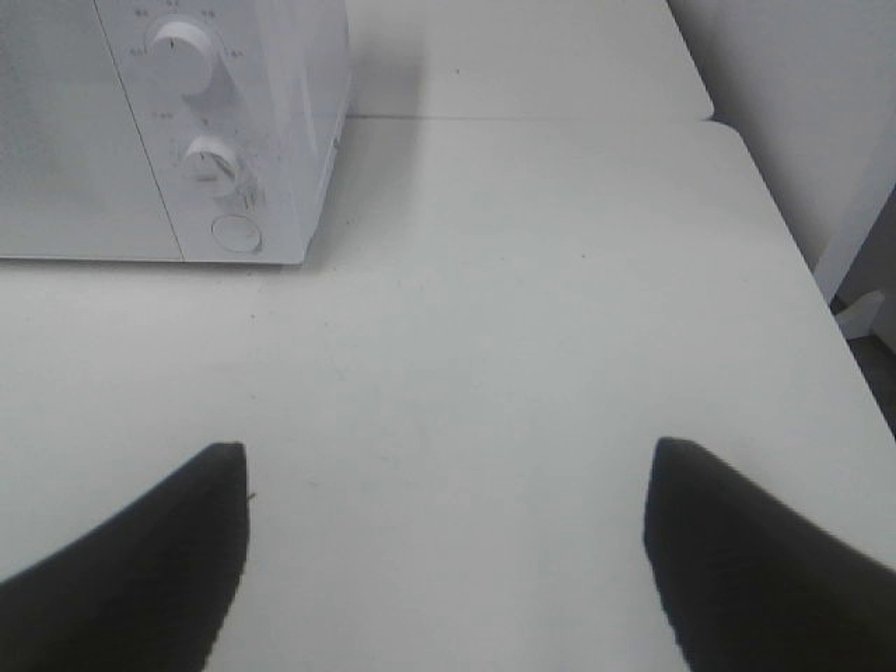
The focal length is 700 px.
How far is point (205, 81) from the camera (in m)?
0.42
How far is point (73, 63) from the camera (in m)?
0.43
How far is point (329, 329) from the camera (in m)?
0.52
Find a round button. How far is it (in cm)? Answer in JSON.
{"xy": [234, 231], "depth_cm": 51.9}
